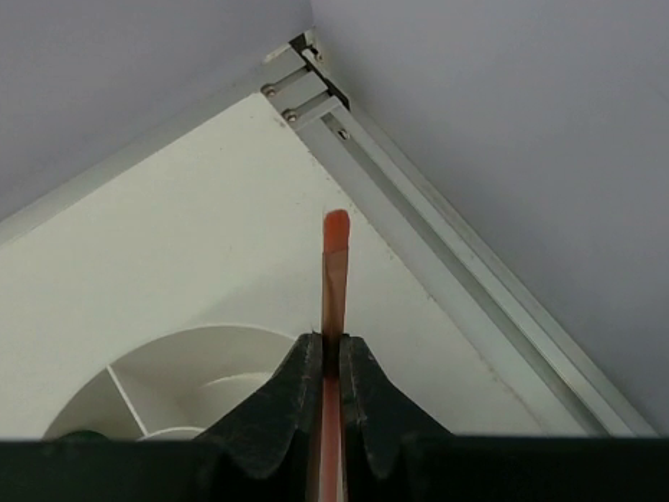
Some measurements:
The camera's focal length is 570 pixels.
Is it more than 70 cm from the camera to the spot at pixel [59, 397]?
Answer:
Nope.
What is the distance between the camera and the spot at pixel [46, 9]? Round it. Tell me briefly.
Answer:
31 cm from the camera.
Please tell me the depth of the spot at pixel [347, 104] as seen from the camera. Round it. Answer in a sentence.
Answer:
The spot at pixel [347, 104] sits about 41 cm away.
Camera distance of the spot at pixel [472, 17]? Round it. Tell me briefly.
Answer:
26 cm or so.
